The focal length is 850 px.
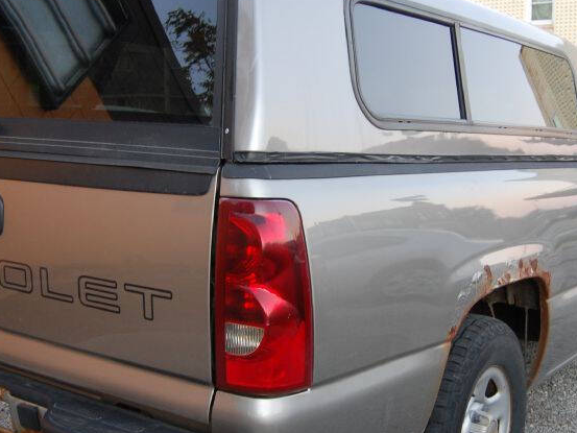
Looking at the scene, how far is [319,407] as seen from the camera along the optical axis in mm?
2205

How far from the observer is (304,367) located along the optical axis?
84.4 inches

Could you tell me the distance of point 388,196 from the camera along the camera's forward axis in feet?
8.08

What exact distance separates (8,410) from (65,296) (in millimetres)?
424

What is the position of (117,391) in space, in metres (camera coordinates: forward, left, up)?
(2.32, 0.47, -0.48)

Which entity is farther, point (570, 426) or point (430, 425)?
point (570, 426)

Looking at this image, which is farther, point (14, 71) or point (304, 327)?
point (14, 71)

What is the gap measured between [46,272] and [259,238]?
0.73 m

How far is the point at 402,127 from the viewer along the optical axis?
8.73 feet

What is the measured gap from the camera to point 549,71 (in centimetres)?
394

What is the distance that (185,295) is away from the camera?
2.15 meters

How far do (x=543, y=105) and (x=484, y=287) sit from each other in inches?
47.7

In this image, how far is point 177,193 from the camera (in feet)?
7.11

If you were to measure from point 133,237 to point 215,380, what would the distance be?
431 mm

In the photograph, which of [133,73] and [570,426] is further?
[570,426]

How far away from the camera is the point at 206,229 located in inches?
83.1

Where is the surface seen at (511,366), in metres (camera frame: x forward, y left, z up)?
(3.13, -0.83, -0.56)

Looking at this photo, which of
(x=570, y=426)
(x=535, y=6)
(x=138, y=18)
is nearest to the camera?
(x=138, y=18)

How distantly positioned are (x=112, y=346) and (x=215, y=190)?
56 centimetres

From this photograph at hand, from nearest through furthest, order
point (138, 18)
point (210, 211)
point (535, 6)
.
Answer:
1. point (210, 211)
2. point (138, 18)
3. point (535, 6)

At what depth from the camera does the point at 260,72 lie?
2200 millimetres

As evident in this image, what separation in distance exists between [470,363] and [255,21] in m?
1.36

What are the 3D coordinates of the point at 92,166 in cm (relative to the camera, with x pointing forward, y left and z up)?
(235, 54, 14)
